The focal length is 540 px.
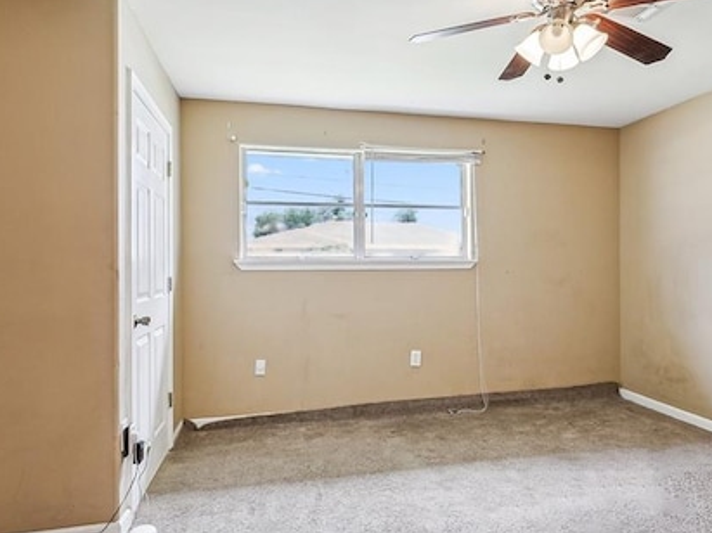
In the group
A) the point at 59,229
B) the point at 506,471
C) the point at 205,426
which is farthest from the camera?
the point at 205,426

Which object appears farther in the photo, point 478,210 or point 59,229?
point 478,210

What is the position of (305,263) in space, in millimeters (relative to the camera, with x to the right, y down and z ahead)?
(-340, -17, 3905)

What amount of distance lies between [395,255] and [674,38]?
7.38ft

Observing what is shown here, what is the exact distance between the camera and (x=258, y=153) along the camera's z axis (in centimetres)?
393

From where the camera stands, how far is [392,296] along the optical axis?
4.01 metres

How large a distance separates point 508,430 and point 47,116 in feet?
9.91

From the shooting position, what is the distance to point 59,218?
2.26 m

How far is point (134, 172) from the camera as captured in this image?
258cm

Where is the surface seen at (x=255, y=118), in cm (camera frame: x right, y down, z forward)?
(-68, -103, 387)

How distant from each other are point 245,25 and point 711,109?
2918 mm

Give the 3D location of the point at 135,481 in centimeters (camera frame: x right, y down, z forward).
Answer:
(-97, 97, 256)

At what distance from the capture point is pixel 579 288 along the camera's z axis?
4.24 metres

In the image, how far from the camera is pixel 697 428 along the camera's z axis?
3.34 meters

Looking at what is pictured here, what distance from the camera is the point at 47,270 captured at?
2.26 m

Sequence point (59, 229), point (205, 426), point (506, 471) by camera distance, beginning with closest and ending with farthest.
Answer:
point (59, 229)
point (506, 471)
point (205, 426)

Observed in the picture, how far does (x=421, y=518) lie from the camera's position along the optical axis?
2.33 meters

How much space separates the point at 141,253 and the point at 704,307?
3.43 meters

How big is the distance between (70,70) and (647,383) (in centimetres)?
411

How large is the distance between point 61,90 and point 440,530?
233 cm

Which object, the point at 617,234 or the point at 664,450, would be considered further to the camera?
the point at 617,234

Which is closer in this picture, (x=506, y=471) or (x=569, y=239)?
(x=506, y=471)

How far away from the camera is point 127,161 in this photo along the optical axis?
8.06 feet
